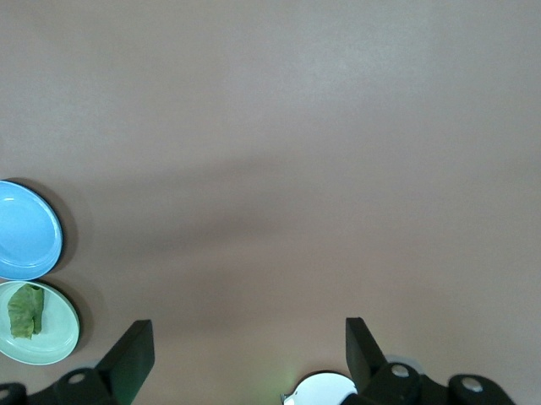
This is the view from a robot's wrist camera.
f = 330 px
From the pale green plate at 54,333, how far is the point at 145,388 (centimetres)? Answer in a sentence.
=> It comes to 23 centimeters.
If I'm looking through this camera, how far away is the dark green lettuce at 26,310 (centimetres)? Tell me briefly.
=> Roughly 65 centimeters.
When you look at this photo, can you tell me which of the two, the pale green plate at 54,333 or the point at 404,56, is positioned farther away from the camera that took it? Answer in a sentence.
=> The pale green plate at 54,333 is the more distant one.
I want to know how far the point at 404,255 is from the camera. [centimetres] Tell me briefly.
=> 61 centimeters.
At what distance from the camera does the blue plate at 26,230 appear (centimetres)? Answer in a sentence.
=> I'd say 62 centimeters.
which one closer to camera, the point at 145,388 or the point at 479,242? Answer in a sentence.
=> The nearer one is the point at 479,242.
